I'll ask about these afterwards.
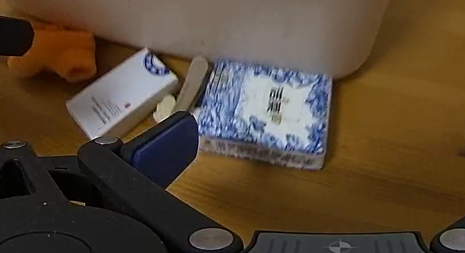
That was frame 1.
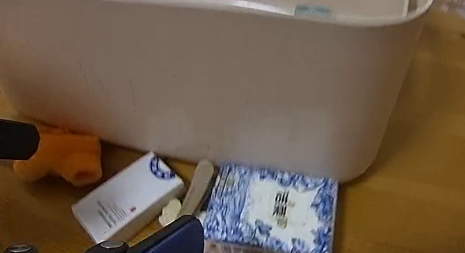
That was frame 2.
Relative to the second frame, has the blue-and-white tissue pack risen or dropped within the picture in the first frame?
risen

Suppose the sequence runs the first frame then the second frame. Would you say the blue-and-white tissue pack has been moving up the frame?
no

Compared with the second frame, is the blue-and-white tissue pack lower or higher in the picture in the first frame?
higher

